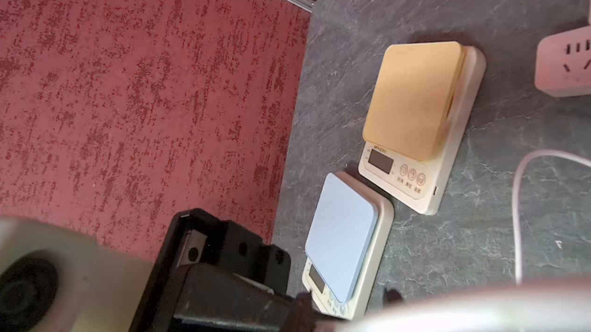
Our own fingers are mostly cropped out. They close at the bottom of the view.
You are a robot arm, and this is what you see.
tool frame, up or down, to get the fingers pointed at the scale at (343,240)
down
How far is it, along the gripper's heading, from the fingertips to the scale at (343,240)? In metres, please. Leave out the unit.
0.252
